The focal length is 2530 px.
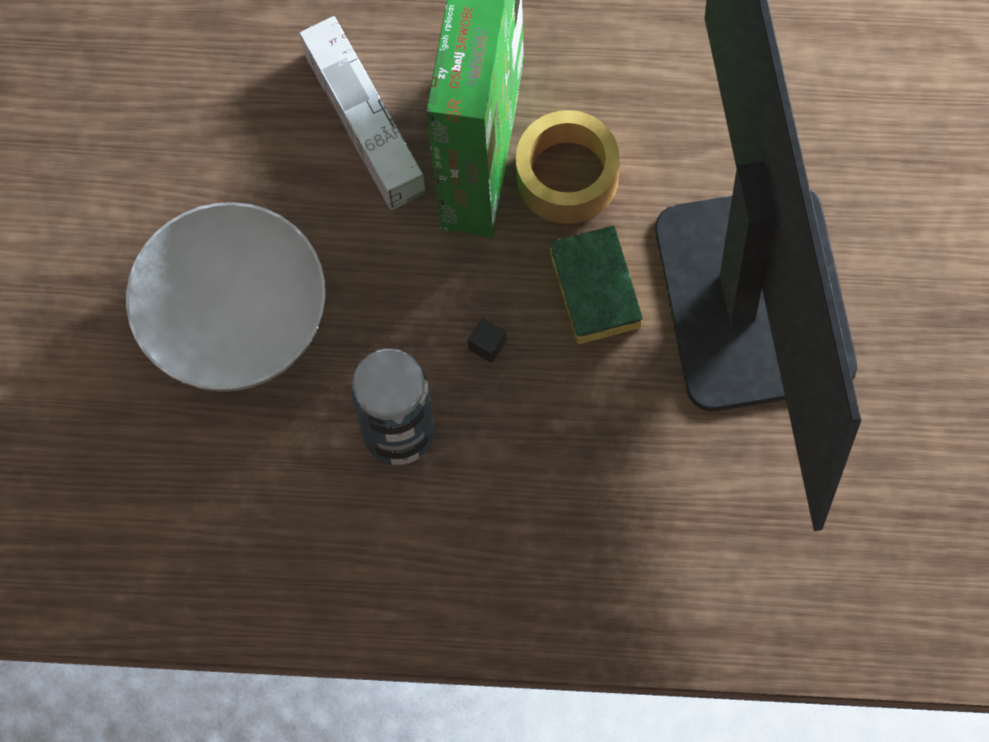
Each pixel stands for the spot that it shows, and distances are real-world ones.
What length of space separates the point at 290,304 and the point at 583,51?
0.407 meters

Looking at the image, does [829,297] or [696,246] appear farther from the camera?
[696,246]

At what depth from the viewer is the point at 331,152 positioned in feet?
8.488

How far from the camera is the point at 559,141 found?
2579mm

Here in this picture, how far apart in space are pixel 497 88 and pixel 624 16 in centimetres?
31.3

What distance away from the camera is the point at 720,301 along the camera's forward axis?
251.2 centimetres

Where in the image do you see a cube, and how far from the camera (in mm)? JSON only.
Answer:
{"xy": [487, 340], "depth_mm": 2487}

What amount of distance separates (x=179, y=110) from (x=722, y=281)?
1.926 feet

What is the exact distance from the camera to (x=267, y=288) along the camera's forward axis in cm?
253.5

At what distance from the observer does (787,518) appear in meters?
2.448

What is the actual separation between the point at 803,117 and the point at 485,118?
1.437ft

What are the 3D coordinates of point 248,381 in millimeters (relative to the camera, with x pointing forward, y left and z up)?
(2478, 241, -10)

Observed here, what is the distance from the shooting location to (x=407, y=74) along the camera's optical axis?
2614mm

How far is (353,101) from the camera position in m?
2.550

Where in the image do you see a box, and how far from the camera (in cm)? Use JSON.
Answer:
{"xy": [363, 113], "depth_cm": 254.6}

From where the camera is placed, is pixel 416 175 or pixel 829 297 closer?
pixel 829 297

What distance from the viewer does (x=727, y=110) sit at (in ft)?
8.091

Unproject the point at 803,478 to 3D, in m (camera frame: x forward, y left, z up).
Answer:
(2.357, -0.288, -0.100)
